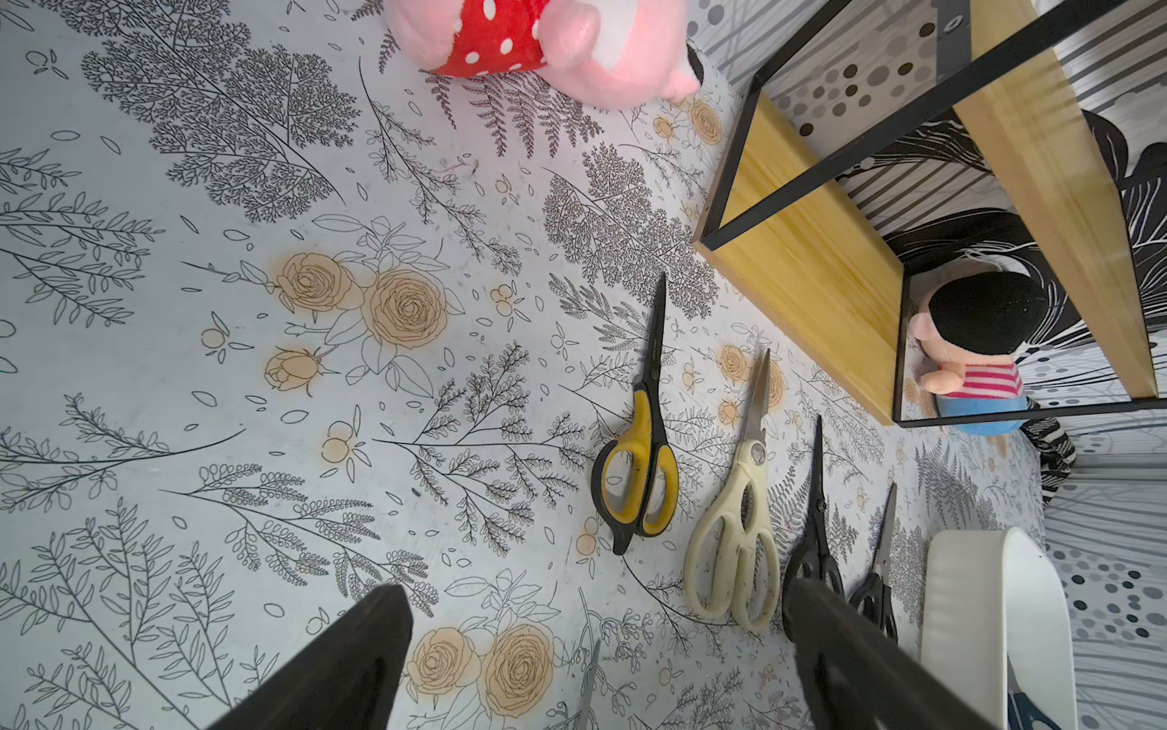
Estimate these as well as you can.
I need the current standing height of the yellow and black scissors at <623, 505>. ~1.6 centimeters.
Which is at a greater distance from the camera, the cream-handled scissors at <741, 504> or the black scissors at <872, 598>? The black scissors.
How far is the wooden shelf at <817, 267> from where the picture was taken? ~39.1 centimeters.
